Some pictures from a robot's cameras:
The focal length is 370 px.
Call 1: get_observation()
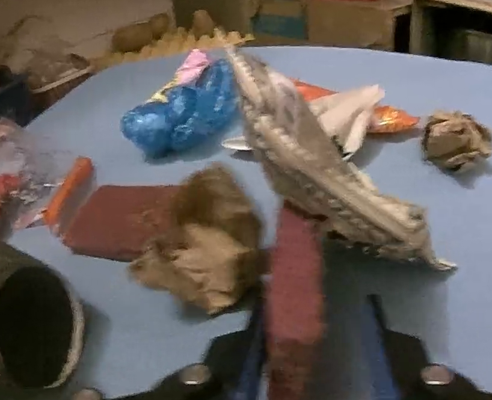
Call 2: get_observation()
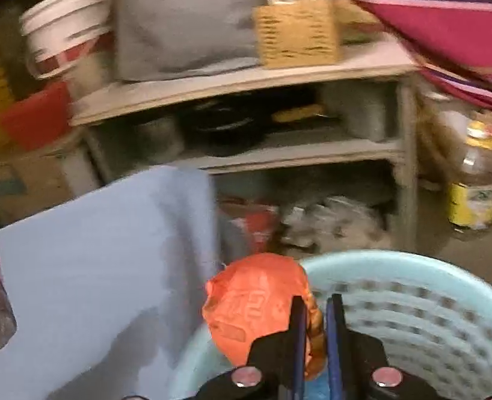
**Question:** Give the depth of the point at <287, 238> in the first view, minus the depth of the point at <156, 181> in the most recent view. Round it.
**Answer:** -17 in

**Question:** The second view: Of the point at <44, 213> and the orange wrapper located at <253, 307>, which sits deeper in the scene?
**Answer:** the point at <44, 213>

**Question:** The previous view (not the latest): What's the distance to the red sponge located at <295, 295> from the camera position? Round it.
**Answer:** roughly 4 in

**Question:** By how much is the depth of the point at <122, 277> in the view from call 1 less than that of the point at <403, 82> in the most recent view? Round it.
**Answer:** 17 in

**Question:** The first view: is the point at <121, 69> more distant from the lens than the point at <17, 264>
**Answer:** yes

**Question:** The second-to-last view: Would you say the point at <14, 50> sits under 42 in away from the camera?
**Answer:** yes

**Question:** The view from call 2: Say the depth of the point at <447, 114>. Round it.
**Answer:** roughly 41 in

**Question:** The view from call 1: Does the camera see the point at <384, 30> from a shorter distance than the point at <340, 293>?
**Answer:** no

